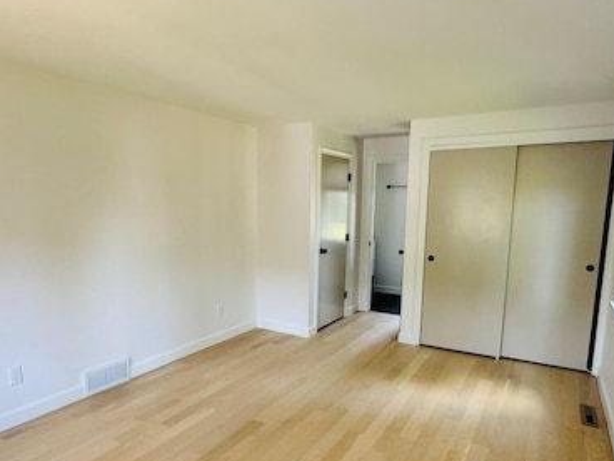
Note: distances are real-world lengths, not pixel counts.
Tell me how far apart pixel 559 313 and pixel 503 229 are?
86cm

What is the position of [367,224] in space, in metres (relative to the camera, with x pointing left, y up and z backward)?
(-0.77, 0.04, -5.70)

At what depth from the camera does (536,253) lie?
3.91 metres

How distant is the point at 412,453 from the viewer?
2.48 m

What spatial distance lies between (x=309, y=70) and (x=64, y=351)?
2.48 metres

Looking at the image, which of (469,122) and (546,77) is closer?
(546,77)

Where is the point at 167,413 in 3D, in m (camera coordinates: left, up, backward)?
(0.95, -1.26, -2.88)

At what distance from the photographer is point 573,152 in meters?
3.77

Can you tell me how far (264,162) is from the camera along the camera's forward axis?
481cm

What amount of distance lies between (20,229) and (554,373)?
4208 millimetres

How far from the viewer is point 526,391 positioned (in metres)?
3.37

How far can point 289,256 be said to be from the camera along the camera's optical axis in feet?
15.5

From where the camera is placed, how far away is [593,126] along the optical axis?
12.0ft

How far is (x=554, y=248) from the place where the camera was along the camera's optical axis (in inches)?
151

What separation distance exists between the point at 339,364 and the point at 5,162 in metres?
2.91

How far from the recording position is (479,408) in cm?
308

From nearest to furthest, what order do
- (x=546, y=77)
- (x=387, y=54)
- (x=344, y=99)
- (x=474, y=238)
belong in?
(x=387, y=54)
(x=546, y=77)
(x=344, y=99)
(x=474, y=238)

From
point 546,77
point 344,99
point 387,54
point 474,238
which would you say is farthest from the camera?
point 474,238

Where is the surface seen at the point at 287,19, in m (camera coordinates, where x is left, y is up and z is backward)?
(0.09, 0.91, -2.03)

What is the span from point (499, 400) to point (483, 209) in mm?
1687

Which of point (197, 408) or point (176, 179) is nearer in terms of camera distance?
point (197, 408)

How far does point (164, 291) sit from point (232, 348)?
37.0 inches
